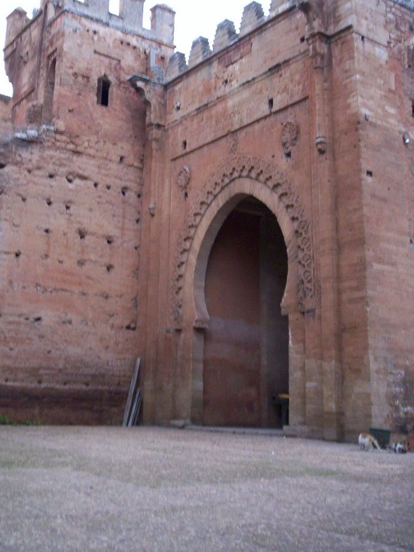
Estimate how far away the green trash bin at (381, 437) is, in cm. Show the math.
Edges: (369, 432), (390, 432)
True size ≈ 26.1 cm
Size in the image = 390 − 369 = 21 px
Focal length ≈ 670 px
Depth = focal length × true size / size in the image = 670 × 26.1 / 21 = 832.7 cm
